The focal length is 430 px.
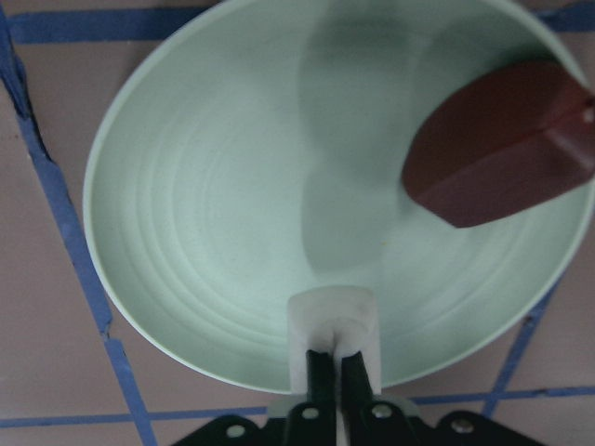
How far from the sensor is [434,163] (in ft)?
0.562

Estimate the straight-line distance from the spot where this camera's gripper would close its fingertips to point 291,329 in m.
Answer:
0.024

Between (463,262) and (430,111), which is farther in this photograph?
(463,262)

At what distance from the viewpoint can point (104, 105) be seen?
0.173m

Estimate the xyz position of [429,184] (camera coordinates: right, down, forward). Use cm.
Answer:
(5.2, -1.6, 17.3)

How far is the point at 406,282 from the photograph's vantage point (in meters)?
0.229

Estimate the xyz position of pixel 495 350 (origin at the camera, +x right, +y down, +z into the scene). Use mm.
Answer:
(127, 82, 280)

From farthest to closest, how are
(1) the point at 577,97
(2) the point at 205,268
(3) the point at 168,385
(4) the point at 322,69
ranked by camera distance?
1. (3) the point at 168,385
2. (2) the point at 205,268
3. (4) the point at 322,69
4. (1) the point at 577,97

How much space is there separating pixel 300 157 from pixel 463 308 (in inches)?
4.65

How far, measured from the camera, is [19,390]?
27.4 cm

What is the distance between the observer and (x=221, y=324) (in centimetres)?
22.7

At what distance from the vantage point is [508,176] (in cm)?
15.5

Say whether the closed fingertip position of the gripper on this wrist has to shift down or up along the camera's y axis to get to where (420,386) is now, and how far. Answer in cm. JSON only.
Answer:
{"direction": "down", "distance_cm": 5.3}

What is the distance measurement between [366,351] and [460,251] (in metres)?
0.089

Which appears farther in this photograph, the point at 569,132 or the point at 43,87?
the point at 43,87

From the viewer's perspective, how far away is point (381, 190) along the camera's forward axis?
200 millimetres

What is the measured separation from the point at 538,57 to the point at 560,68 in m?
0.016

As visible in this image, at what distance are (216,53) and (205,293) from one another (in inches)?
4.65

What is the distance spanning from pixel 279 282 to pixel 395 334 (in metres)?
0.070

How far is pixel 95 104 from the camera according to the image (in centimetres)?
17.3

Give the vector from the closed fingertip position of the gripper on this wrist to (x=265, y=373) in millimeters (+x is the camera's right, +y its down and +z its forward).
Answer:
(-31, 22, 69)

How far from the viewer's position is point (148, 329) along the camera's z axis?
0.199m

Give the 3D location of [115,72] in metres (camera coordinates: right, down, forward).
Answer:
(-0.071, -0.059, 0.167)

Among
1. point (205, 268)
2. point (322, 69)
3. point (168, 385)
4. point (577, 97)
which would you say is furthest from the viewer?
point (168, 385)

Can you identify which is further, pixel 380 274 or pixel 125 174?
pixel 380 274

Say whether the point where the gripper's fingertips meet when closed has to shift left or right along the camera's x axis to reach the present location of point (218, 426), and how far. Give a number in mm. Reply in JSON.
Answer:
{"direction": "left", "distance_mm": 33}

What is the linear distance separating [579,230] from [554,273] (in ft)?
0.075
